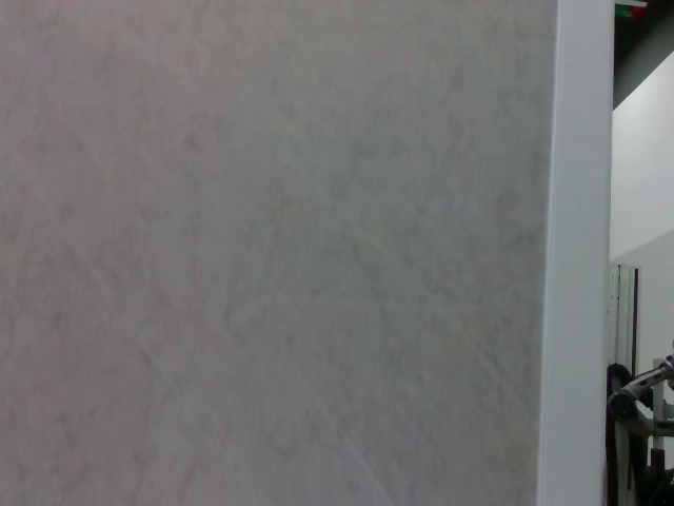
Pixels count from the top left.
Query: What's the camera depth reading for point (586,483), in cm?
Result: 58.6
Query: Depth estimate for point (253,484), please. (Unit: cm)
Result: 59.1
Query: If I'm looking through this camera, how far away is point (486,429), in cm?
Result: 60.4
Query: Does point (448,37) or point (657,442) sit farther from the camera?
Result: point (657,442)
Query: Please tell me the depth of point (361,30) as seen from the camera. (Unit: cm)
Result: 67.5
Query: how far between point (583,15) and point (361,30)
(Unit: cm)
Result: 23.2
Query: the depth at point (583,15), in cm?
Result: 67.1
